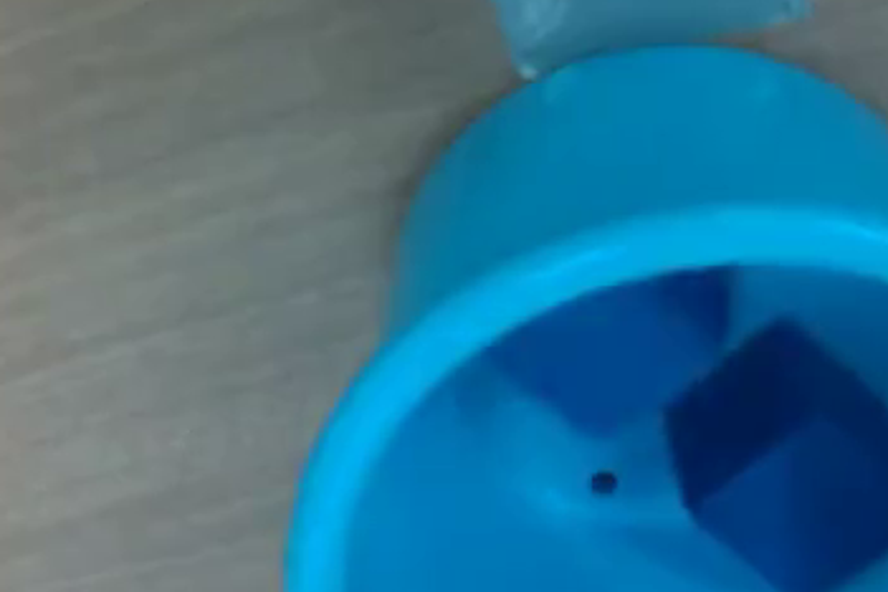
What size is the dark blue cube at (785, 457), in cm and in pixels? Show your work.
True size ≈ 3.4 cm
Opposite edges: (723, 363), (861, 570)
Size in the image = √((861 - 723)² + (570 - 363)²) = 249 px
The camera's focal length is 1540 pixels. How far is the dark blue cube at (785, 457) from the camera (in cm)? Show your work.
Distance from the camera = focal length · true size / size in the image = 1540 · 3.4 / 249 = 21.0 cm
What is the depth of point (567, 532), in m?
0.25
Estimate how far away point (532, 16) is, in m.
0.22
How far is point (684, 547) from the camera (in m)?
0.24
